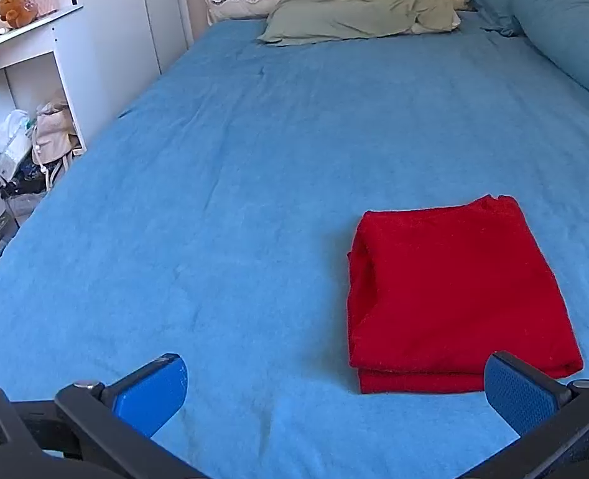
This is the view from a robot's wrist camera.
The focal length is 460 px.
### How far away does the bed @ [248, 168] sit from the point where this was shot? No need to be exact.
81 cm

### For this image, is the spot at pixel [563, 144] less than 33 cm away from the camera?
No

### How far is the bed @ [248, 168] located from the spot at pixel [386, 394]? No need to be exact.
51 cm

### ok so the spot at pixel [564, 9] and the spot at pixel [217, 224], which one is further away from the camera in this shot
The spot at pixel [564, 9]

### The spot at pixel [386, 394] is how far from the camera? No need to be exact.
42 cm

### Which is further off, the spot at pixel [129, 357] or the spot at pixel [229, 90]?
The spot at pixel [229, 90]

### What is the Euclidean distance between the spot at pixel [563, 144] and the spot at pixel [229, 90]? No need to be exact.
81 cm

